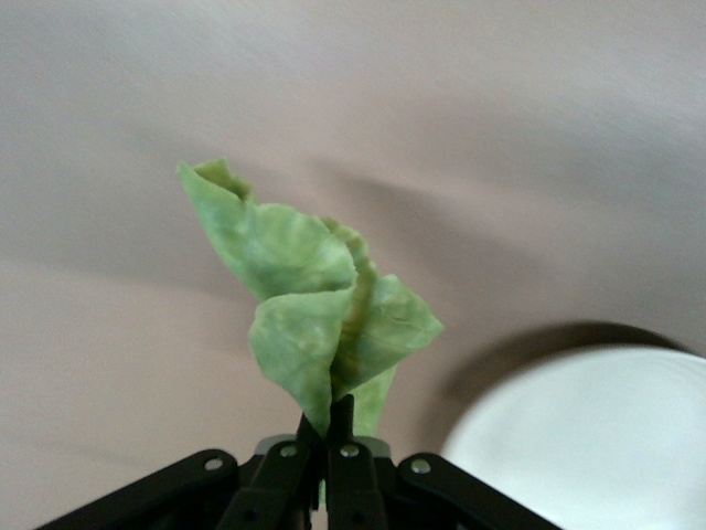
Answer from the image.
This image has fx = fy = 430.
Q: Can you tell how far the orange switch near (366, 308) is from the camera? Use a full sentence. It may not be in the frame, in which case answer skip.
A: skip
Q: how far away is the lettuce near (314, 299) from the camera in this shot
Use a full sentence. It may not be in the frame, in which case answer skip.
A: In camera coordinates, the lettuce near (314, 299) has a depth of 0.13 m.
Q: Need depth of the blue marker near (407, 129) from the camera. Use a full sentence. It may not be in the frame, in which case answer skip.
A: skip
